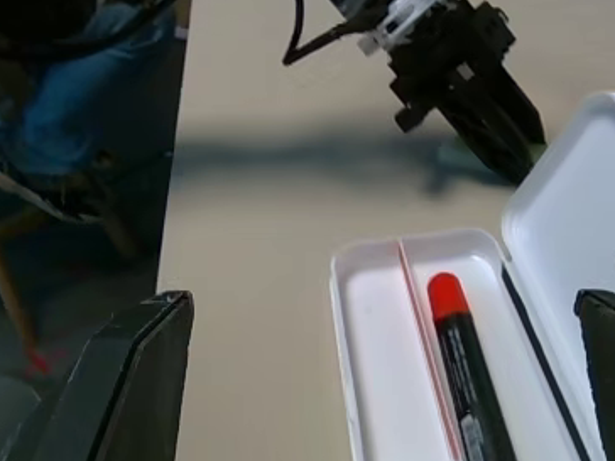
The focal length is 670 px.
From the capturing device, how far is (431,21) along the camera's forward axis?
0.363 metres

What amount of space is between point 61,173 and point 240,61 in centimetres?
76.3

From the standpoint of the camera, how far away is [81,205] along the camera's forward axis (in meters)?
1.344

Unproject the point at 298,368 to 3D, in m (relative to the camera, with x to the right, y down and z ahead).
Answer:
(-0.004, 0.063, 0.297)

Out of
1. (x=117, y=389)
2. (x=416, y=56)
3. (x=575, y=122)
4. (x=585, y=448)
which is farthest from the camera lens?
(x=416, y=56)

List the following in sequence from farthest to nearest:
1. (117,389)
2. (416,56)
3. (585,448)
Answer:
(416,56) > (585,448) > (117,389)

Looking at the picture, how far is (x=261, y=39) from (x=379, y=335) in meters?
0.359

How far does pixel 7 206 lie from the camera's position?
1394mm

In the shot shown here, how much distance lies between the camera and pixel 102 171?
131.3 cm

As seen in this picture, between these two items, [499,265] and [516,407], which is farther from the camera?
[499,265]

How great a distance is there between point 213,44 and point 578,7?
321 millimetres

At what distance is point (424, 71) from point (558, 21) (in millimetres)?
261

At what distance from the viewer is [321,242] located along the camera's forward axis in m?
0.366

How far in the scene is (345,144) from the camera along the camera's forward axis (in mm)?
441

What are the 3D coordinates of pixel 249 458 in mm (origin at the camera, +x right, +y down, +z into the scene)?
(-23, 92, 263)

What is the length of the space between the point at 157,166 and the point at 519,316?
1.273 m

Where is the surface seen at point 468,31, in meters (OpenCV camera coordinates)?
(0.087, -0.106, 0.360)

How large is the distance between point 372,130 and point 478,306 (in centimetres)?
17.6

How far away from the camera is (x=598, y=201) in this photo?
0.932ft

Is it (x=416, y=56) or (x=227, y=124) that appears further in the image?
(x=227, y=124)

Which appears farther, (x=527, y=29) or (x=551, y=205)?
(x=527, y=29)

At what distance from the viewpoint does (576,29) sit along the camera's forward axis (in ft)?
1.802

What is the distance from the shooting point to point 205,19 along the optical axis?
2.073 ft
